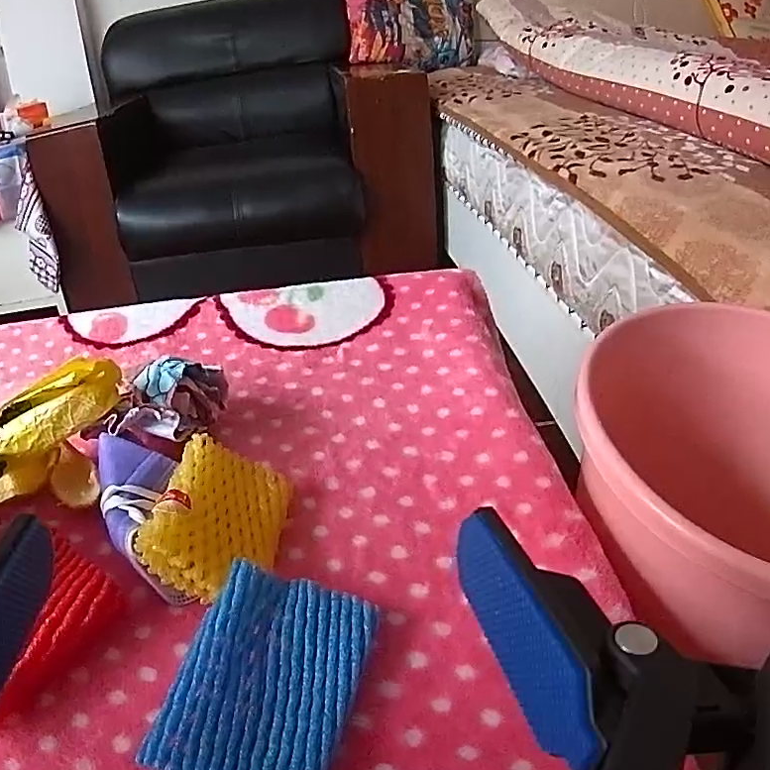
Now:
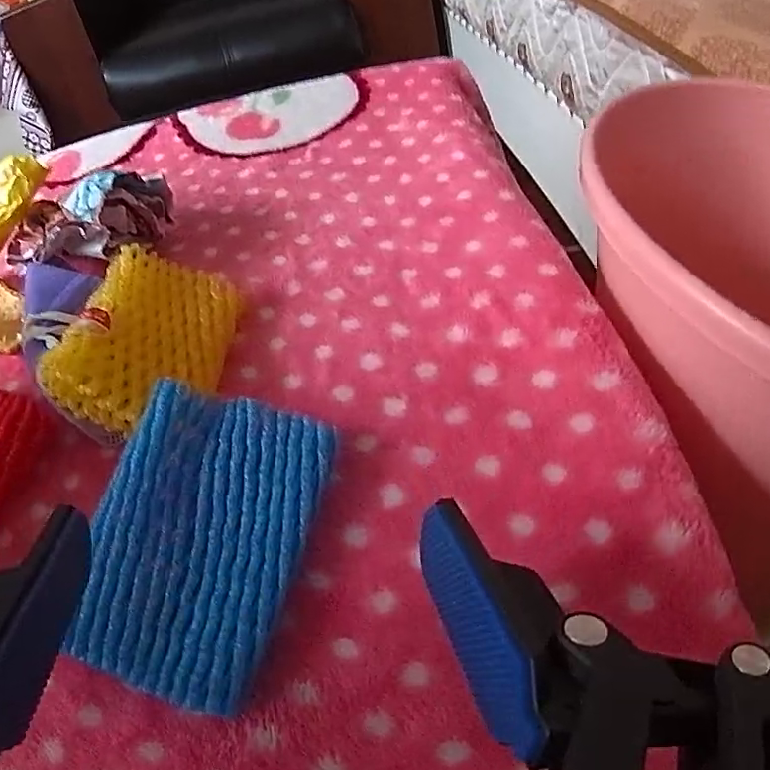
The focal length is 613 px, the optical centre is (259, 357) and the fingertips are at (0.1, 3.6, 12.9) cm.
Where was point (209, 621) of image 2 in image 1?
[282, 750]
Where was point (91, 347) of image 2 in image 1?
[177, 525]
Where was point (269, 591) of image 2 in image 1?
[329, 729]
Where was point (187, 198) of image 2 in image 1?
[233, 385]
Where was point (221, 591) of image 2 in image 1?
[290, 727]
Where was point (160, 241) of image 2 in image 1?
[213, 425]
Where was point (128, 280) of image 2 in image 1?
[201, 467]
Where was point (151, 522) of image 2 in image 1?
[232, 673]
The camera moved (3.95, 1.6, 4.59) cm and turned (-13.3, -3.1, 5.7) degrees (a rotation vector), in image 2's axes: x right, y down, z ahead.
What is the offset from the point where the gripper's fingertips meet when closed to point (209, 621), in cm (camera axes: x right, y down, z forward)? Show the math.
Match in image 1: (282, 750)
Lens distortion: too large to triangulate
Estimated depth ≈ 14.2 cm
Right of the camera ≈ -1.2 cm
Down from the camera ≈ 6.6 cm
Offset = (right, down, depth) - fingertips = (-1.2, 6.6, 14.2) - (0.1, 3.6, 12.9) = (-1.3, 3.0, 1.3) cm
Between the fingers? no
